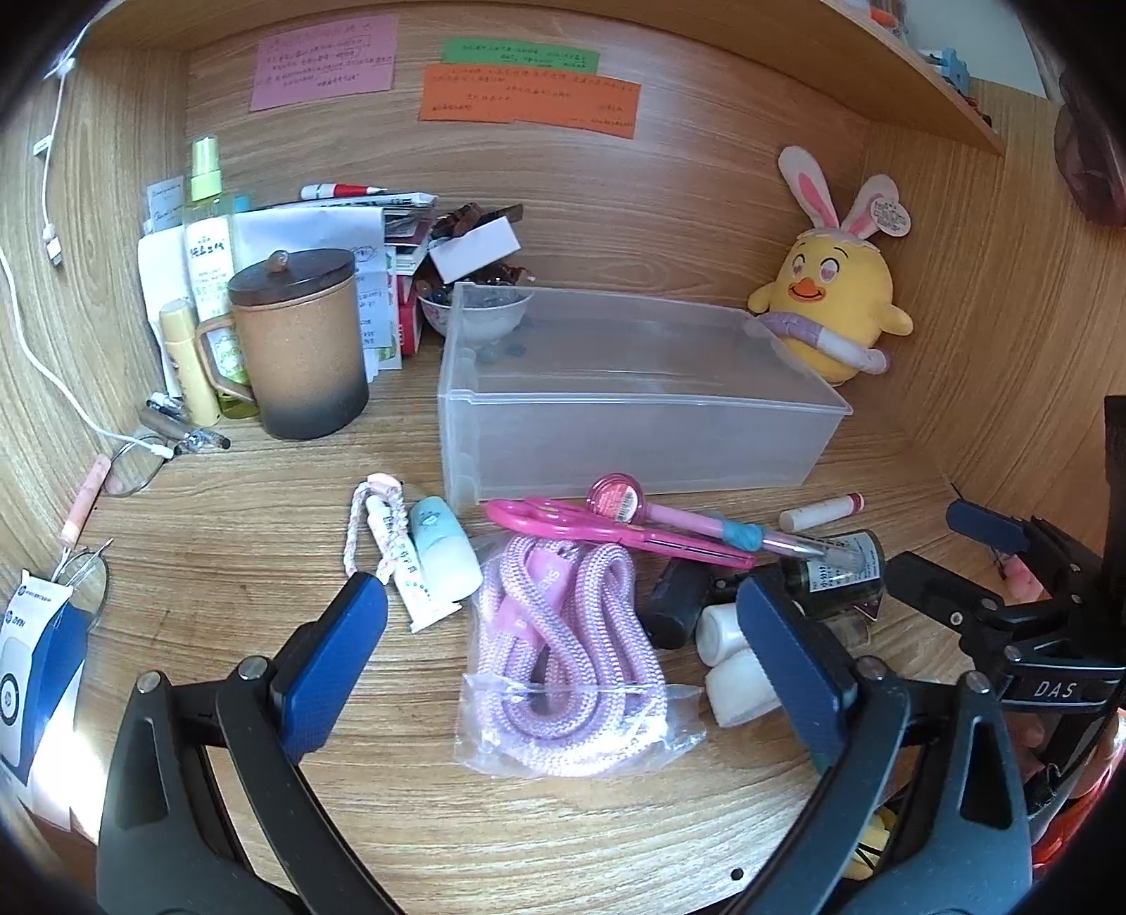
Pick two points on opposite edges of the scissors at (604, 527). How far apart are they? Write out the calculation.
True size ≈ 13.5 cm
Endpoints: (484, 508), (743, 550)
Apparent size = √((743 - 484)² + (550 - 508)²) = 262 px
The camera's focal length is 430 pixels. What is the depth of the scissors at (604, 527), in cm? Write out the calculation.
Depth = focal length × true size / apparent size = 430 × 13.5 / 262 = 22.2 cm
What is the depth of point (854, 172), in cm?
38.8
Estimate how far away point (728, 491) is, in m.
0.287
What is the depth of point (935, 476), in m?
0.341
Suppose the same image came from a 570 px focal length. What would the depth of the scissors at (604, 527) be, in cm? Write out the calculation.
Depth = focal length × true size / apparent size = 570 × 13.5 / 262 = 29.4 cm
